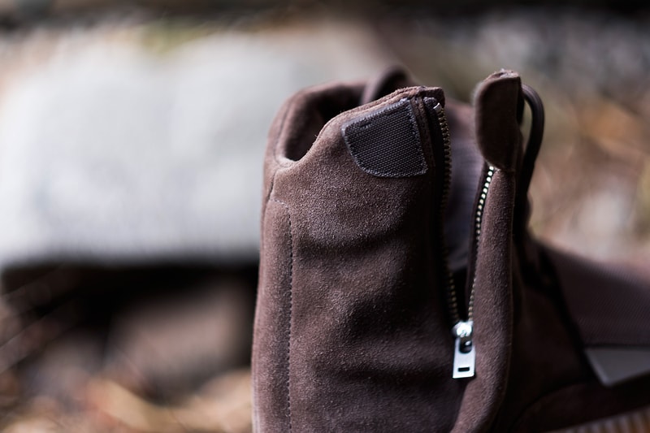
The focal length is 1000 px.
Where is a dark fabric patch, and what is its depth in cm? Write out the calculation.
Position in the image: (387, 142)
Edges: (346, 123), (426, 162)
Size in pixels = sqrt((426 - 346)^2 + (162 - 123)^2) = 89 px
Actual size: about 3.0 cm
Depth = focal length * actual size / size in pixels = 1000 * 3.0 / 89 = 33.7 cm
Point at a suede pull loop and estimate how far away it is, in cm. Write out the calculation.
Position in the image: (499, 119)
Edges: (498, 72), (500, 169)
Size in pixels = sqrt((500 - 498)^2 + (169 - 72)^2) = 97 px
Actual size: about 3.1 cm
Depth = focal length * actual size / size in pixels = 1000 * 3.1 / 97 = 32.0 cm
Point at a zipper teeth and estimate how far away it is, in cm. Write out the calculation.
Position in the image: (444, 206)
Edges: (439, 102), (453, 322)
Size in pixels = sqrt((453 - 439)^2 + (322 - 102)^2) = 220 px
Actual size: about 7.7 cm
Depth = focal length * actual size / size in pixels = 1000 * 7.7 / 220 = 35.0 cm
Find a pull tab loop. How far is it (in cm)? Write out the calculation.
Position in the image: (528, 158)
Edges: (520, 238), (536, 92)
Size in pixels = sqrt((536 - 520)^2 + (238 - 92)^2) = 147 px
Actual size: about 5.5 cm
Depth = focal length * actual size / size in pixels = 1000 * 5.5 / 147 = 37.4 cm
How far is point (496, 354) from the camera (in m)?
0.35
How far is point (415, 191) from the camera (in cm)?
33.7
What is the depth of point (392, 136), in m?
0.33
